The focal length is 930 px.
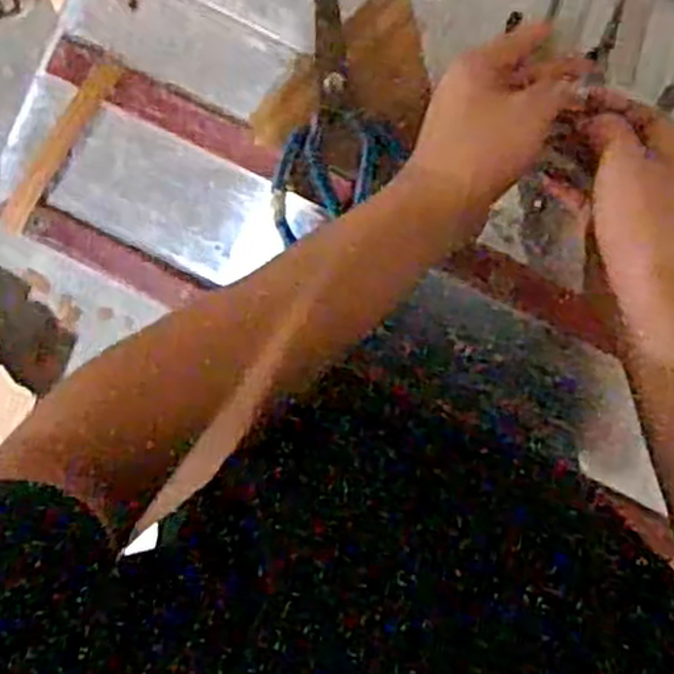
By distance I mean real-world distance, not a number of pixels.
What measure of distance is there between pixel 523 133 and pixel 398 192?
0.079 metres

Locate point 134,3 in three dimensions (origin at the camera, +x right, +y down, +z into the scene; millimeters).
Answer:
(-147, -243, 646)

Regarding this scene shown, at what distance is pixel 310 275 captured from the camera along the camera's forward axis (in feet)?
1.657

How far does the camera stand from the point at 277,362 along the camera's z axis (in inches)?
19.65

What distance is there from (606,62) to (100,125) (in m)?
0.366

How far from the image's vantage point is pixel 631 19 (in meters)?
0.627

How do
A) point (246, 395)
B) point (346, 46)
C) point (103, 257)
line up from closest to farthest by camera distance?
point (246, 395)
point (346, 46)
point (103, 257)

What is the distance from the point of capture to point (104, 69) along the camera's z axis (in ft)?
2.168

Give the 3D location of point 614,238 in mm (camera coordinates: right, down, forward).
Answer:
(154, -56, 523)

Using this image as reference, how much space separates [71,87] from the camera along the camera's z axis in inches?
26.11

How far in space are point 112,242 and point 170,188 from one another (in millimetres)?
63

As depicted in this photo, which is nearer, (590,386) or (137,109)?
(590,386)

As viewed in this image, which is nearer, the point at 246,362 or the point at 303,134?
the point at 246,362

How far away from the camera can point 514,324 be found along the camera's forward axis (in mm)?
530

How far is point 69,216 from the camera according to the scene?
0.692 m

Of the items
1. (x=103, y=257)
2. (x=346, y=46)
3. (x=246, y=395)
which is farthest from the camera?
(x=103, y=257)

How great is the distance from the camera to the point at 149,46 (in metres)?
0.654

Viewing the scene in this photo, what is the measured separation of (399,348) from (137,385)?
14.6 centimetres

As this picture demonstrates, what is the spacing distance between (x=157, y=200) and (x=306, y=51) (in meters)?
0.158

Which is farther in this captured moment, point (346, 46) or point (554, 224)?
point (346, 46)

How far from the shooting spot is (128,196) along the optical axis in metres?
0.686

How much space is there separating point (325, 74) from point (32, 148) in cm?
23.2

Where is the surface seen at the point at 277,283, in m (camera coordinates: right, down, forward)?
(-0.033, -0.029, 0.502)
